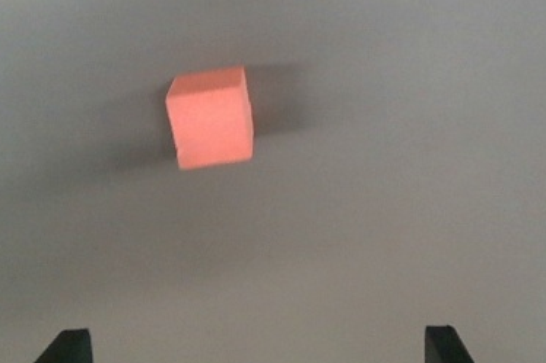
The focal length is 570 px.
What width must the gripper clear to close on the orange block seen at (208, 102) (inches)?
Probably around 2.4 inches.
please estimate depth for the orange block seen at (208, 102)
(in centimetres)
The depth is 43.7 centimetres.
